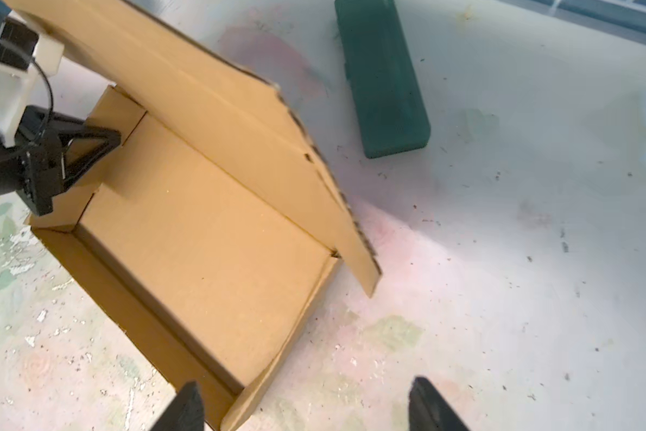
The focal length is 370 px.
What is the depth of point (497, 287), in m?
0.331
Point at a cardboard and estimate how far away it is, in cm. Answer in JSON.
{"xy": [202, 233], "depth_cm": 38.3}
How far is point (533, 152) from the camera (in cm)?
36.7
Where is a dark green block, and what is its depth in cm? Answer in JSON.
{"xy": [379, 68], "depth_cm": 40.3}
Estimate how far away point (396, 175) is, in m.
0.384
